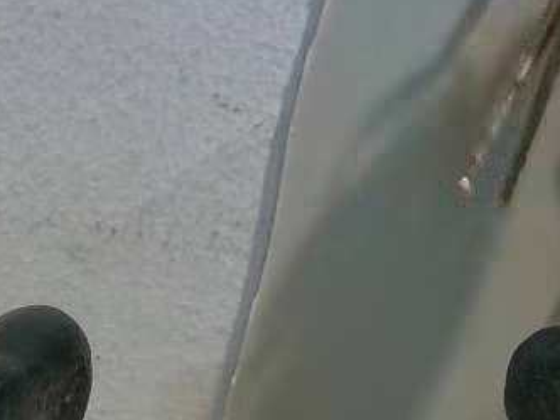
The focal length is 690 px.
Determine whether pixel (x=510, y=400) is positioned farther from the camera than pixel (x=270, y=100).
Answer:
nope
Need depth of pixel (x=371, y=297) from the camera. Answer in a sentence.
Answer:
The distance between the lens and pixel (x=371, y=297) is 20.8 cm.
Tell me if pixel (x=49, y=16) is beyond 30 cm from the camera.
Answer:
nope
